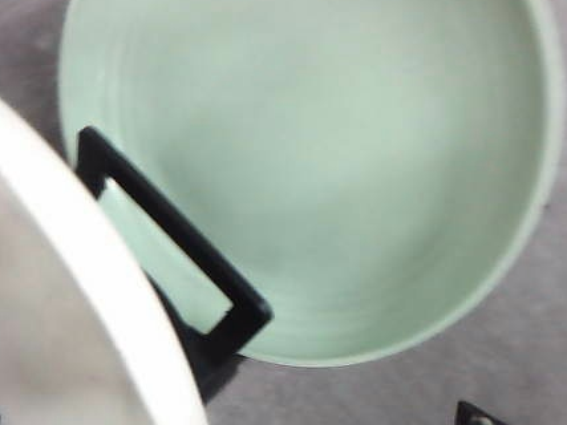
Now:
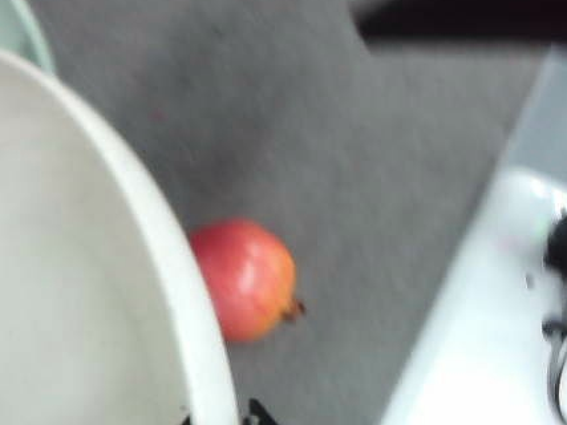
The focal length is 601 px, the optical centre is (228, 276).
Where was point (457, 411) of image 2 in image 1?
out of view
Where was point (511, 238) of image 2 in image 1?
out of view
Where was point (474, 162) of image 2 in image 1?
out of view
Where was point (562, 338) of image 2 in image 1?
out of view
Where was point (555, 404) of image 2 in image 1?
out of view
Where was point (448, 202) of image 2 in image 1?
out of view
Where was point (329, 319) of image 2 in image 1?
out of view
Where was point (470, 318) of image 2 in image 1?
out of view
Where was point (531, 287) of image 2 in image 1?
out of view
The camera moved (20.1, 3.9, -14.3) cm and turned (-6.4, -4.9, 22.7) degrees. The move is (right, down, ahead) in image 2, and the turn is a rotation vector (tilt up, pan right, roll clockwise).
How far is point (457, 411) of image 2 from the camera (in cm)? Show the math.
Match in image 1: out of view, so can't triangulate
Depth ~ 40.9 cm
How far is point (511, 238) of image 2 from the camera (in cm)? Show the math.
Match in image 1: out of view, so can't triangulate
Depth ~ 44.7 cm
